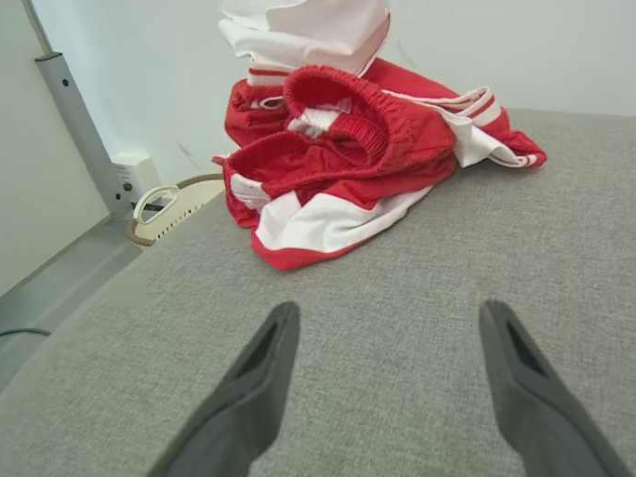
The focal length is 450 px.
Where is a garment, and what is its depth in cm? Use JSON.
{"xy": [328, 179], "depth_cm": 26.3}
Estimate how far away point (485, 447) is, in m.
0.175
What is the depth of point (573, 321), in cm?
20.7
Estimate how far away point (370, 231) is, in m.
0.262
